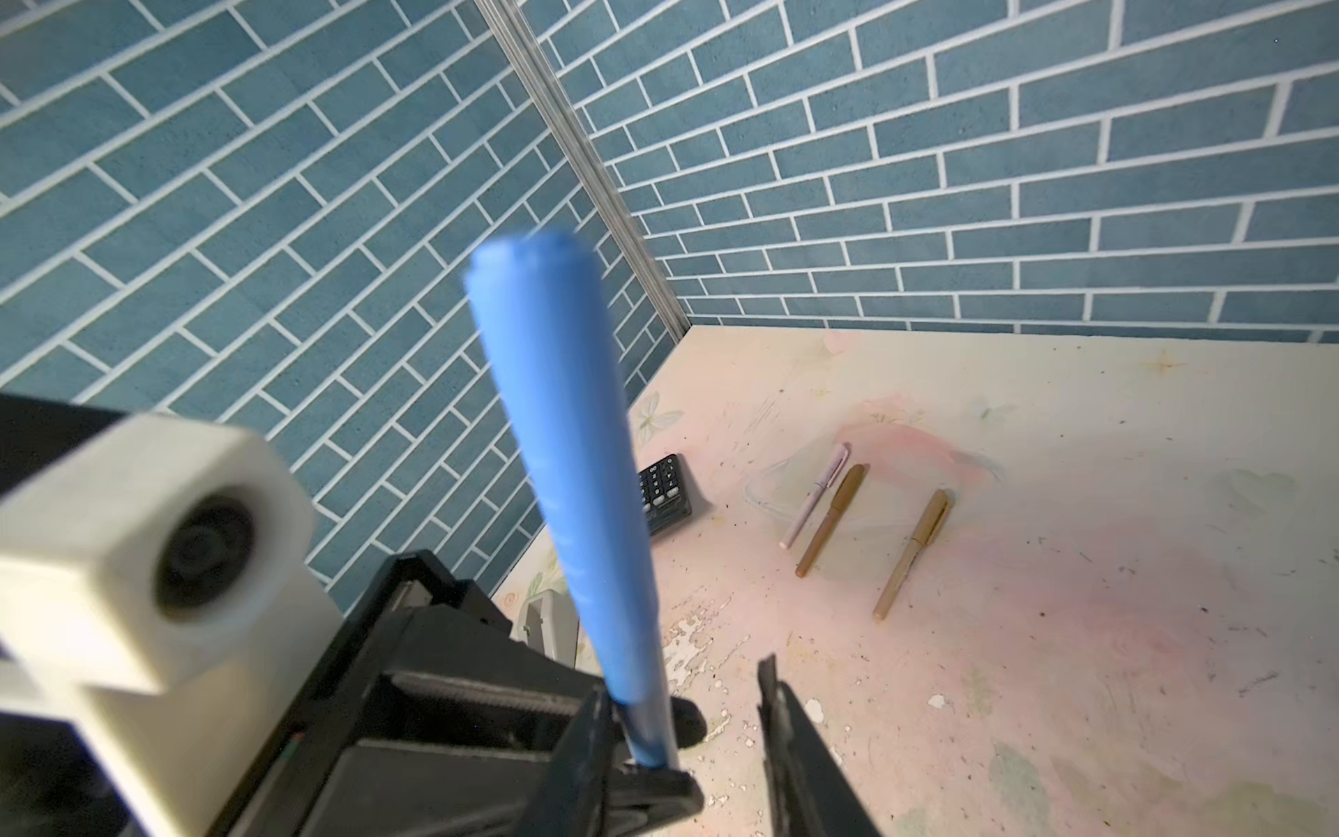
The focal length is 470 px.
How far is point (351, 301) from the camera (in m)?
0.574
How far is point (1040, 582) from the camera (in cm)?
39.3
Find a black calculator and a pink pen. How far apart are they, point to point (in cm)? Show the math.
Black calculator: pixel (667, 507), depth ≈ 61.0 cm
Pink pen: pixel (839, 457), depth ≈ 55.6 cm
Gap across the image ≈ 21.3 cm
Depth gap = 61.0 - 55.6 = 5.4 cm
Total distance = sqrt(gap across the image^2 + depth gap^2) = sqrt(21.3^2 + 5.4^2) = 22.0 cm
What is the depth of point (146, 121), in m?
0.441
